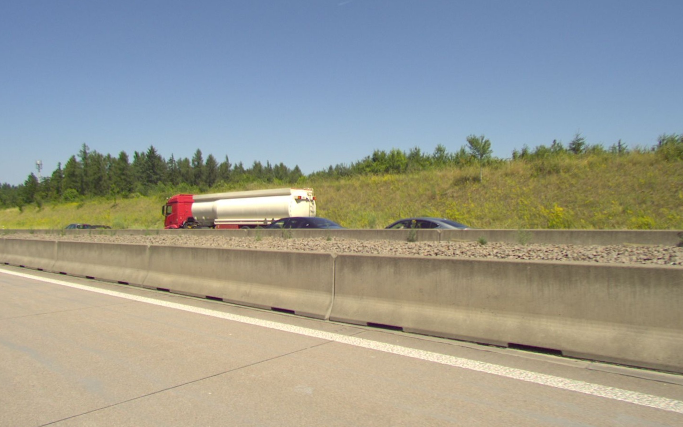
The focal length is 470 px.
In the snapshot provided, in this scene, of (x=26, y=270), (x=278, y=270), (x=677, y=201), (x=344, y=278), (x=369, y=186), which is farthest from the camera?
(x=369, y=186)

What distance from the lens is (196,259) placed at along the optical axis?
9937 millimetres

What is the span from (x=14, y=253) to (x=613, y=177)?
31.8 meters

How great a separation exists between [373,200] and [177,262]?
30.0 m

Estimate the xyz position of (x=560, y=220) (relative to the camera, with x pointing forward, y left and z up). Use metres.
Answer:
(27.70, -12.43, -0.40)

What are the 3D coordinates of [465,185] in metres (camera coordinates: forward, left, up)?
(35.68, -9.15, 2.04)

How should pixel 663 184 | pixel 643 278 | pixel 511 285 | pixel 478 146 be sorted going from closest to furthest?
pixel 643 278, pixel 511 285, pixel 663 184, pixel 478 146

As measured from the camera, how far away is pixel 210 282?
949 centimetres

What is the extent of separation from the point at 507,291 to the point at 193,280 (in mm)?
6571

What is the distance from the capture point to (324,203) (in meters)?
25.8

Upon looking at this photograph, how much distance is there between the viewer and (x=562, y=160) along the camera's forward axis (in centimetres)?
3332

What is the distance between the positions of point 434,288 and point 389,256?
207cm

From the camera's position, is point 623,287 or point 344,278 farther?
point 344,278

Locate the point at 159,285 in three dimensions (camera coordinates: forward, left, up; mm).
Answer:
(10626, 4155, -1602)

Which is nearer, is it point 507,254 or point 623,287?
point 623,287

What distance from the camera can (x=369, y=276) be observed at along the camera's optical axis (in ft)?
23.1

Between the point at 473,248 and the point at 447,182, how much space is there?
29595 millimetres

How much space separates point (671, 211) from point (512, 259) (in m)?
23.3

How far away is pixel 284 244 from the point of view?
1093 cm

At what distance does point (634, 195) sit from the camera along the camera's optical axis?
27423 millimetres

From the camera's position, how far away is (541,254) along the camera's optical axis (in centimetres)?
722

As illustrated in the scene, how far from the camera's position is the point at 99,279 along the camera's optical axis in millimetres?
12600

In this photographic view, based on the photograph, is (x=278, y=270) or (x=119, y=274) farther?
(x=119, y=274)
